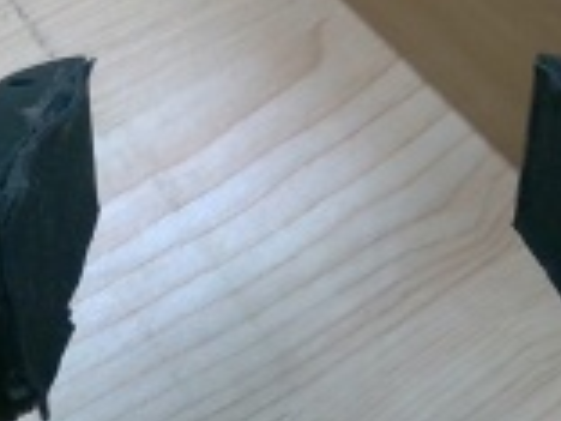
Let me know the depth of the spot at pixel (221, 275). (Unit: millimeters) I'd estimate 185 millimeters.
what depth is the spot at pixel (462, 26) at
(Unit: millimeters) Looks like 185 millimeters.
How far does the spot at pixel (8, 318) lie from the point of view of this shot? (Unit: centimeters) I'd estimate 7.6 centimeters.
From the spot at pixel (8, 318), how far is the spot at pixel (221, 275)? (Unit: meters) Approximately 0.110 meters.
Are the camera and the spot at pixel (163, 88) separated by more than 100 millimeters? yes
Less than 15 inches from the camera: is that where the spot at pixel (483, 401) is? yes
